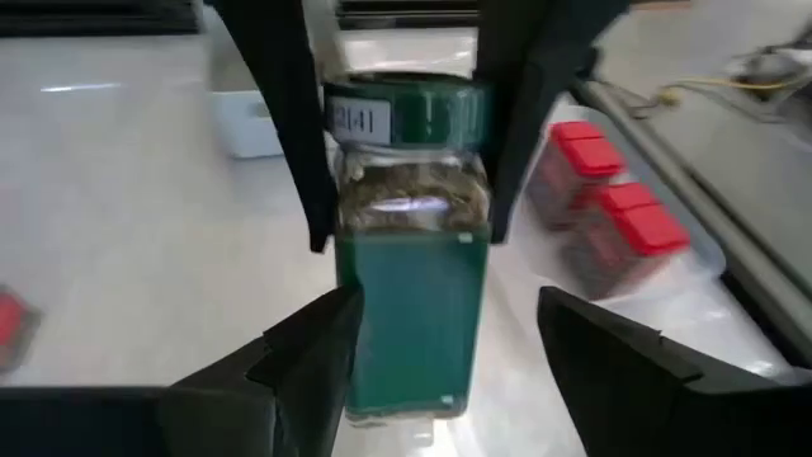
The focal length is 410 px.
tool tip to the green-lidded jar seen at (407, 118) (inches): 1.9
